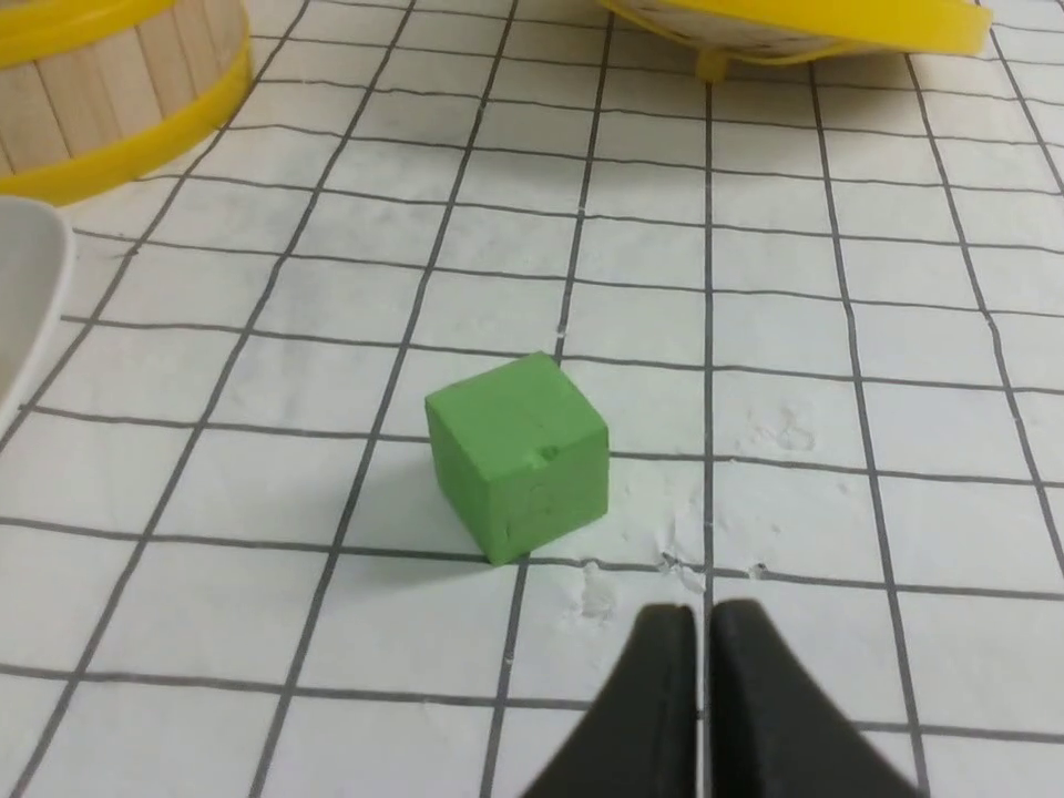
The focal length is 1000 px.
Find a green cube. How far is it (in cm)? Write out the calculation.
Location: (518, 428)
Edges: (483, 373), (561, 535)
Size in pixels = sqrt((561 - 483)^2 + (535 - 373)^2) = 180 px
Real size ≈ 4.7 cm
Distance = focal length * real size / size in pixels = 1000 * 4.7 / 180 = 26.1 cm
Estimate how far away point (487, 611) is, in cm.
24.9
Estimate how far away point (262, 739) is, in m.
0.223
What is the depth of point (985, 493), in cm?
28.7
